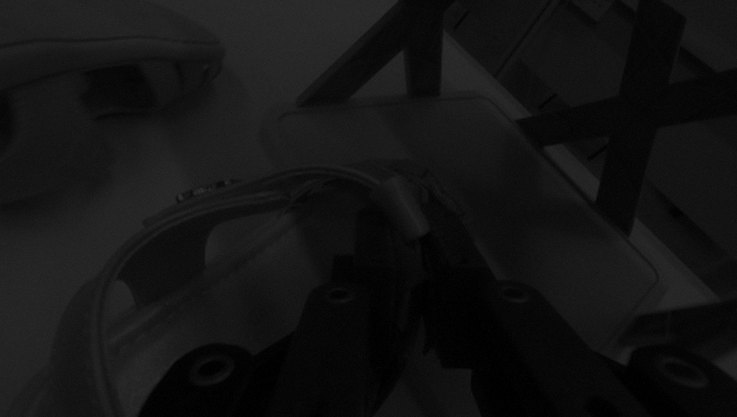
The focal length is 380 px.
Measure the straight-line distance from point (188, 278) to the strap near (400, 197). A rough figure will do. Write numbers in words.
eight centimetres
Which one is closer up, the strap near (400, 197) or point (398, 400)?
the strap near (400, 197)
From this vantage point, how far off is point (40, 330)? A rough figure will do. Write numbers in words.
fourteen centimetres
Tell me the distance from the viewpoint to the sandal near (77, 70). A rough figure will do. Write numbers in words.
fifteen centimetres
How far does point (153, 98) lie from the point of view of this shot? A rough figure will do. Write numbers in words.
twenty-one centimetres
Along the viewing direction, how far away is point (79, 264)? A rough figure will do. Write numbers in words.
fifteen centimetres
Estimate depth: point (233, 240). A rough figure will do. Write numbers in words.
nineteen centimetres
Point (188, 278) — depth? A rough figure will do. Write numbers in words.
thirteen centimetres
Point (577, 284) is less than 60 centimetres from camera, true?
yep
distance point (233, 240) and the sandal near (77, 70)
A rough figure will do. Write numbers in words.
nine centimetres
